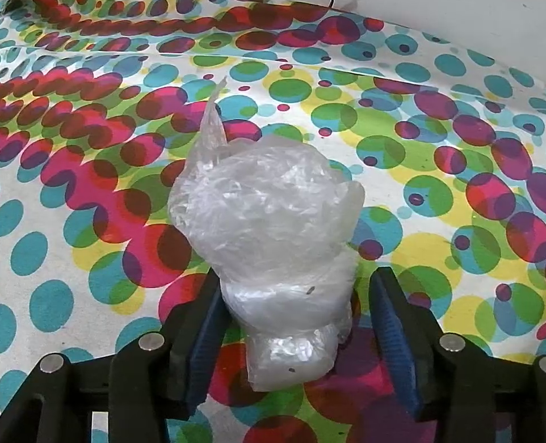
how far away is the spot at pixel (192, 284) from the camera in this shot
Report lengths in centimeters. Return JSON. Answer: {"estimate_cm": 13.2}
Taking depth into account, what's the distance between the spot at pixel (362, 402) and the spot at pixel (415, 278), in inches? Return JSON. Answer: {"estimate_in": 2.1}
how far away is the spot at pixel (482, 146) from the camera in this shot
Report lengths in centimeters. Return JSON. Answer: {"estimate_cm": 16.5}
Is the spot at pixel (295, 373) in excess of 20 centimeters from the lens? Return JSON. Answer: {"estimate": false}
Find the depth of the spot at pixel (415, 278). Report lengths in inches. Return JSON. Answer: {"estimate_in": 5.1}
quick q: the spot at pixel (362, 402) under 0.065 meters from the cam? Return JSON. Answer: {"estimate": false}
